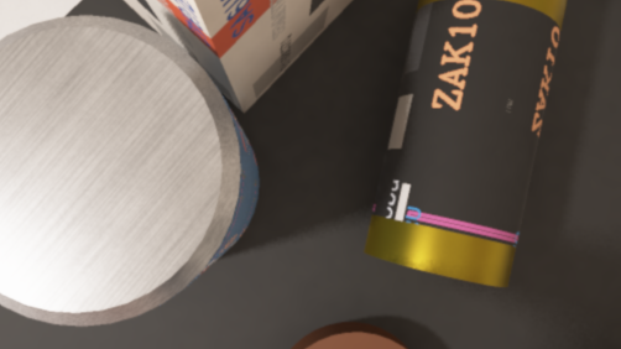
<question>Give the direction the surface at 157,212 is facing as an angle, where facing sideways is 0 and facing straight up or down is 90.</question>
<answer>90 deg</answer>
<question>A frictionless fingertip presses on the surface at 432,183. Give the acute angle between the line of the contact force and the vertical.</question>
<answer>30 deg</answer>
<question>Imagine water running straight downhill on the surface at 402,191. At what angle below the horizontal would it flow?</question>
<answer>53 deg</answer>
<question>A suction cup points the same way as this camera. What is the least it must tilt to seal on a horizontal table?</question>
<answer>4 deg</answer>
